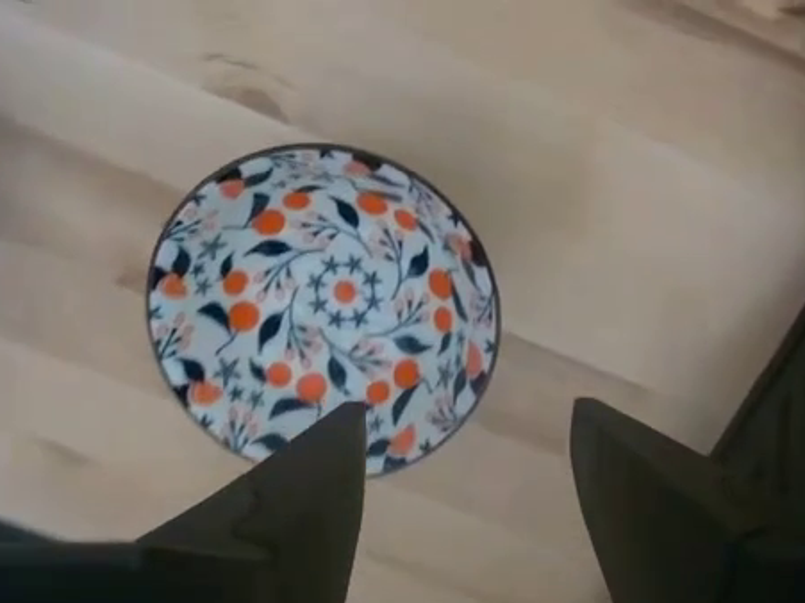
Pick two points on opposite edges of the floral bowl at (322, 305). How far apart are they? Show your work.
Real size ≈ 12.0 cm
Edge pixels: (146, 284), (501, 328)
Size in pixels = √((501 − 146)² + (328 − 284)²) = 358 px
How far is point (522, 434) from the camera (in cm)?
26.3
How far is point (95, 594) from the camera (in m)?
0.035
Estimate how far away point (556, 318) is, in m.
0.245
